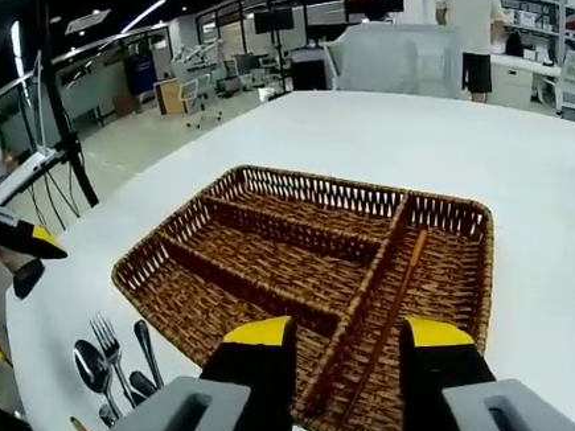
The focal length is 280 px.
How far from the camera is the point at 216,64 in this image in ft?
13.413

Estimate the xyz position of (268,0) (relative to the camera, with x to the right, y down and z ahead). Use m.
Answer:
(-0.621, -4.312, 4.480)

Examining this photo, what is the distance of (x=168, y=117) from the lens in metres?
4.484

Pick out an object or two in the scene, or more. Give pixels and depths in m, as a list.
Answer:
- chopstick (405, 283): 0.240 m

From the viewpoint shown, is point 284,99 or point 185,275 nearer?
point 185,275

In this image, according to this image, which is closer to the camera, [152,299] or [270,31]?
[152,299]

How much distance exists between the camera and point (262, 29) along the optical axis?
3.324m

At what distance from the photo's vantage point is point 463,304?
0.676 ft

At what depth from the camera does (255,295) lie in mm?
248

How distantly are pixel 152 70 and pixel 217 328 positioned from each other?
6901 millimetres

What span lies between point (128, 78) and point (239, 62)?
2700mm

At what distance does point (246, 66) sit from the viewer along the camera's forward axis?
4952mm

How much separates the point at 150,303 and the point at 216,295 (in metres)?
0.088

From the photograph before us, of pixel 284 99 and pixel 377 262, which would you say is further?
pixel 284 99

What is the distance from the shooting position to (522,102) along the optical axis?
1.564 metres

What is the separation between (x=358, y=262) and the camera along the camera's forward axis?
0.890 ft

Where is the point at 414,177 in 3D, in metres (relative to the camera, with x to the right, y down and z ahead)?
(0.195, -0.058, 0.397)

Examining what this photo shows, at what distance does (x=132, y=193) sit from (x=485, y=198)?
66.1cm
